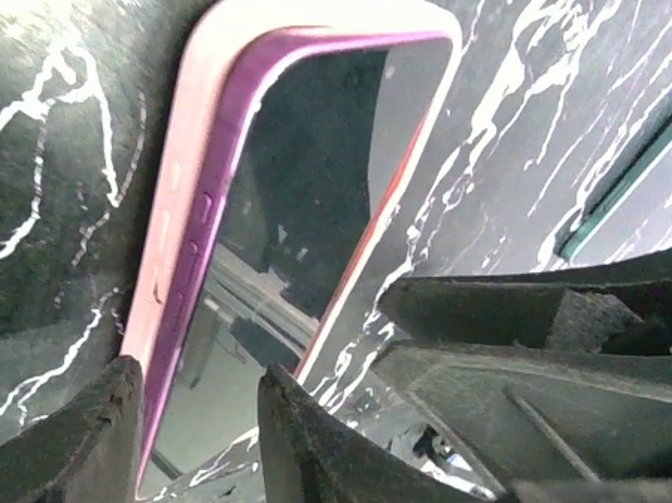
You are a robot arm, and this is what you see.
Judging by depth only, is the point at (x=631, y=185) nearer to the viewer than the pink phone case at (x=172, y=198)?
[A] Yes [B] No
B
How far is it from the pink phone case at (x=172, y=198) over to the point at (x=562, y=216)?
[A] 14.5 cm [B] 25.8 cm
B
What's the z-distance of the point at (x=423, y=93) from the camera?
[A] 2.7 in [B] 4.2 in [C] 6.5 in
C
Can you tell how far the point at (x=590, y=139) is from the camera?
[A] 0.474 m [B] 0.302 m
B
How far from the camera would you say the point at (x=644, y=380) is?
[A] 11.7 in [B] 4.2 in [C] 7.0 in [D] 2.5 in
C
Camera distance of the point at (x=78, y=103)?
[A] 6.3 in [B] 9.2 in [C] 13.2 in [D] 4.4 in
D
